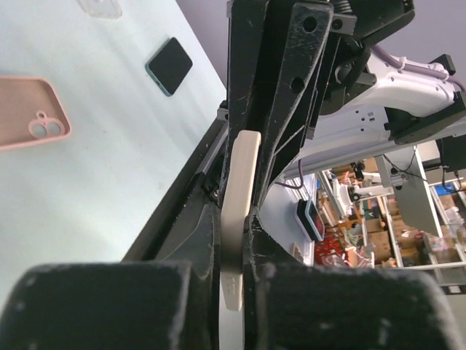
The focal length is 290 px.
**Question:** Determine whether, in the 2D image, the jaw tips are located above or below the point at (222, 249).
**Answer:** The jaw tips appear above the point at (222, 249) in the 2D image.

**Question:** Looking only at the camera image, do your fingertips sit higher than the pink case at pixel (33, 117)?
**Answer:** No.

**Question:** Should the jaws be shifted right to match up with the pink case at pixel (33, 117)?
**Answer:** no

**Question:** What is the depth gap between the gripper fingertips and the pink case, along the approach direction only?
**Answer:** Only counting the approach direction, the pink case is forward of the fingertip plane by 0.174 m.

